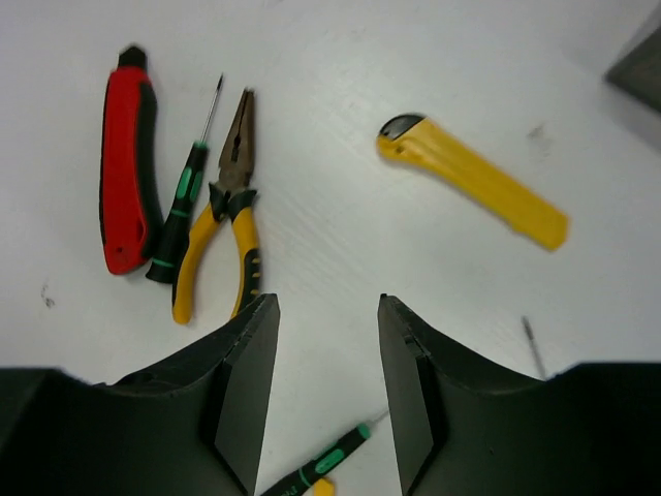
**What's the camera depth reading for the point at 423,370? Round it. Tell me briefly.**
8 centimeters or so.

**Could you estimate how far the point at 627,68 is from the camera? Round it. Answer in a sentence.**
The point at 627,68 sits about 22 centimeters away.

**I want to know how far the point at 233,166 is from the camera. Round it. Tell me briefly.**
Around 26 centimeters.

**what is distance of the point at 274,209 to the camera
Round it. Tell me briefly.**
Maybe 27 centimeters.

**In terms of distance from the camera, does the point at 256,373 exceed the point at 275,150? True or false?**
False

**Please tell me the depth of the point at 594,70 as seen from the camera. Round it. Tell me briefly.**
24 centimeters.

